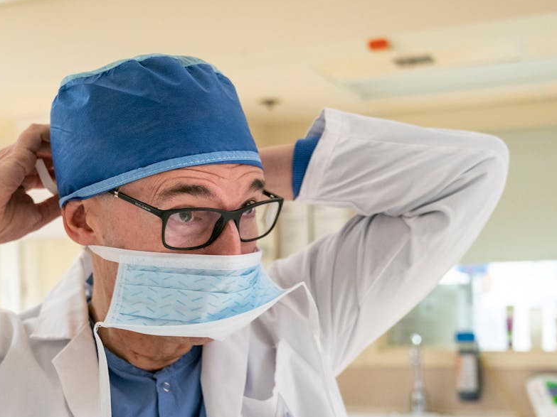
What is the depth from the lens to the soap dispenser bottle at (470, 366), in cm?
227.1
